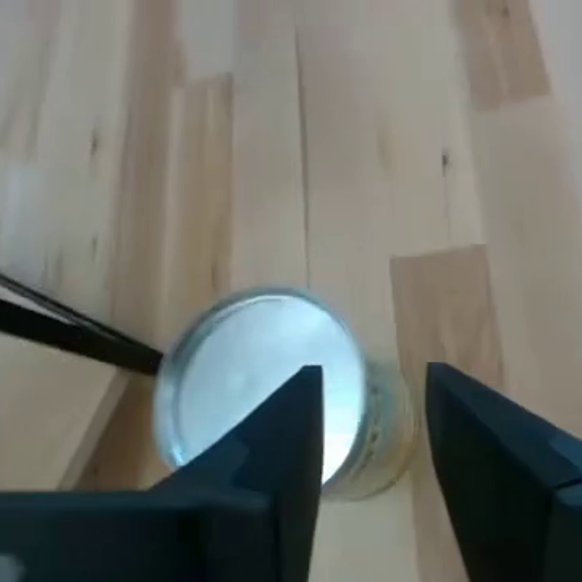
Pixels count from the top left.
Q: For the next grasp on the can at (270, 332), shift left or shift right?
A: From what I can see, left.
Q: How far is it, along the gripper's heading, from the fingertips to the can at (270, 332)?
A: 5.2 cm ahead.
